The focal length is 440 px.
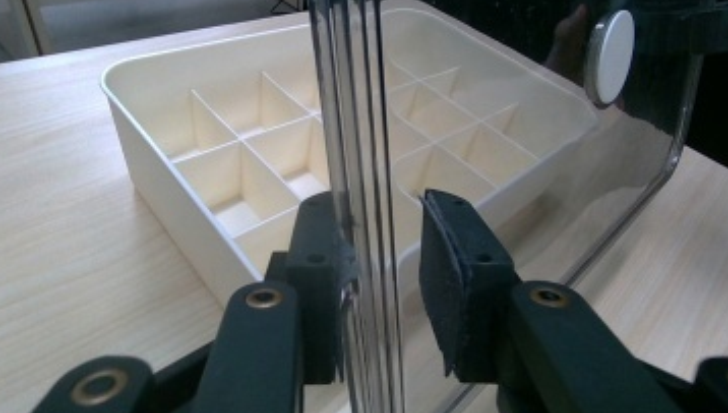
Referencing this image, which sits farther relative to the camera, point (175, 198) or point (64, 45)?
point (64, 45)

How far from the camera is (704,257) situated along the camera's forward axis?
0.37 metres

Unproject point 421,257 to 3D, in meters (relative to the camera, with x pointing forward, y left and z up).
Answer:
(0.110, -0.014, -0.012)

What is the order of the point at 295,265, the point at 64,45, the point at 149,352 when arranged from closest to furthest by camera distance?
the point at 295,265 < the point at 149,352 < the point at 64,45

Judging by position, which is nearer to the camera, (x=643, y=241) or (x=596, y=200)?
(x=596, y=200)

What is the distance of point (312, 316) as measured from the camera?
0.256ft

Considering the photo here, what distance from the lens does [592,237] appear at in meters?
0.24

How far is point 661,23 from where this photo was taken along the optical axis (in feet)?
0.81

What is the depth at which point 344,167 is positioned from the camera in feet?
0.27

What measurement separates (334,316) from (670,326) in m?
0.31

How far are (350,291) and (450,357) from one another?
0.02 m

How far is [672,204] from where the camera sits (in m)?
0.41

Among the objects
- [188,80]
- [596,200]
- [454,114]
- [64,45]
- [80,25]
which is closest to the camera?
[454,114]

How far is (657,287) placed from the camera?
33.0 cm

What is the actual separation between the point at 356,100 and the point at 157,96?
0.24 metres

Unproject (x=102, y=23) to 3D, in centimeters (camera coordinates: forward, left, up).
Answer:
(162.0, 101.2, 70.8)

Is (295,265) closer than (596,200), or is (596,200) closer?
(295,265)

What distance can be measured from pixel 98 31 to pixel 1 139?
5.312 ft

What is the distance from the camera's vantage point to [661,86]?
10.62 inches

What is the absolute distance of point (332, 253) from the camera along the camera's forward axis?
0.08m

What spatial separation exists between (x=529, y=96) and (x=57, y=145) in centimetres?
30.0

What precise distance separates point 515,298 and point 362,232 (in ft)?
0.10

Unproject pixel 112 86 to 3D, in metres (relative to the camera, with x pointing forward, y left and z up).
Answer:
(0.241, 0.144, 0.069)
